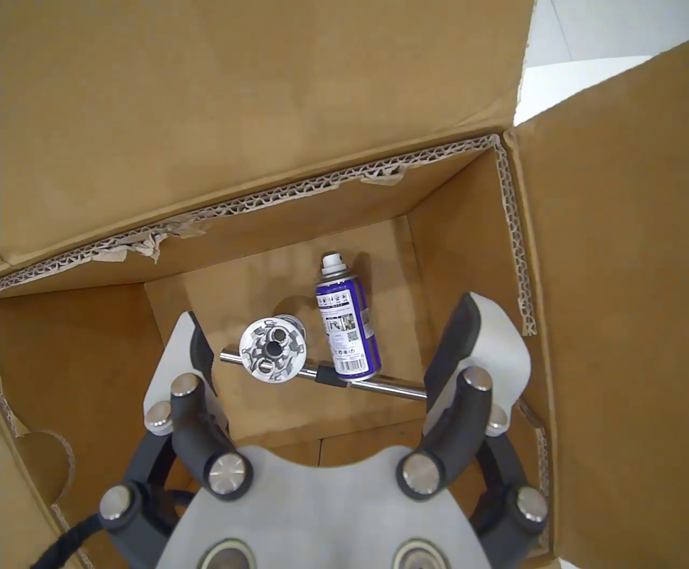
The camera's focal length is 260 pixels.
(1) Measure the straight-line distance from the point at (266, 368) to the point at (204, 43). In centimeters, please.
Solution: approx. 20.5 centimeters
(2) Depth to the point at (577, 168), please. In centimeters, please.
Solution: approx. 8.3 centimeters
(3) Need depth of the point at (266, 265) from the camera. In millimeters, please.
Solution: approx. 265 millimeters
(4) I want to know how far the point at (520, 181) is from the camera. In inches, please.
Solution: approx. 4.1 inches
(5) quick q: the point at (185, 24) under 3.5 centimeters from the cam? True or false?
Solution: false
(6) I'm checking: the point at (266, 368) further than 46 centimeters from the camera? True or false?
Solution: false
